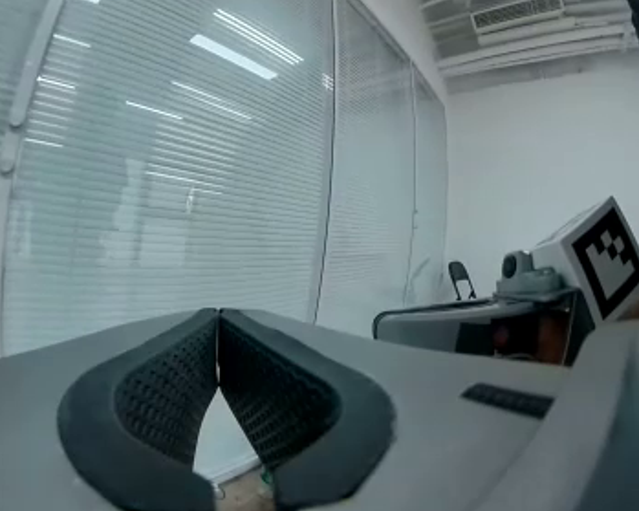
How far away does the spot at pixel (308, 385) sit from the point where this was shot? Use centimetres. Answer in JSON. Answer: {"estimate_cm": 7.4}
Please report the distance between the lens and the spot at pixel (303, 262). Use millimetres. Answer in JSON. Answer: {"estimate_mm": 1132}
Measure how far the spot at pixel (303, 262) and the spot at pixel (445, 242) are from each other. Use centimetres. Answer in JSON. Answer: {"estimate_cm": 245.0}
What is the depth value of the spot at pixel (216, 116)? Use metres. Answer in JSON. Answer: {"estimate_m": 0.693}
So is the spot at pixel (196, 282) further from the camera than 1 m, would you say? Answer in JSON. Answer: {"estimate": false}
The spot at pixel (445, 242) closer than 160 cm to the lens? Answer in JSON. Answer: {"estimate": false}
